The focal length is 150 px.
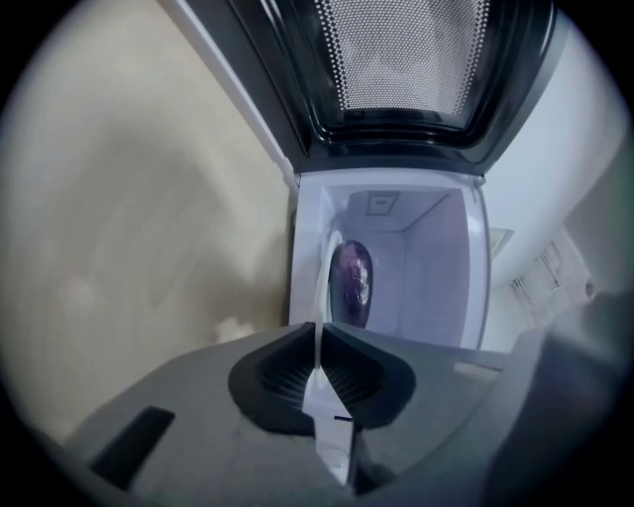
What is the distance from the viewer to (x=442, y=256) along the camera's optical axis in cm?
18.8

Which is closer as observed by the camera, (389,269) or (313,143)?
(313,143)

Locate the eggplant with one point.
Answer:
(354, 282)

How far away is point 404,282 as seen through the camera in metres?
0.357

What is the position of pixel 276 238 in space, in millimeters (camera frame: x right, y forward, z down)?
(-50, 180, -15)

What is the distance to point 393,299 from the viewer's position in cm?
36.6

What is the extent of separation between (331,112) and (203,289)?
0.180m

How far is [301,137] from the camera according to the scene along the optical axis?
123mm

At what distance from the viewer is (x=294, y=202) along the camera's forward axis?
216 mm

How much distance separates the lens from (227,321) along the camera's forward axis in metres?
0.108

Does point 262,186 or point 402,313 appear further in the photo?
point 402,313

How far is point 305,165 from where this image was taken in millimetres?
162

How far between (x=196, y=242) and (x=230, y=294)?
0.174ft

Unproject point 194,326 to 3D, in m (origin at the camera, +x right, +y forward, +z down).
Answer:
(-0.083, 0.079, 0.052)

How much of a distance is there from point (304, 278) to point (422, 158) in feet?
0.620

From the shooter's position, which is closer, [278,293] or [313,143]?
[313,143]

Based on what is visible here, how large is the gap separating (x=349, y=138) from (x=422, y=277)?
281 millimetres

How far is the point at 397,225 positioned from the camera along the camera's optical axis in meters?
0.352
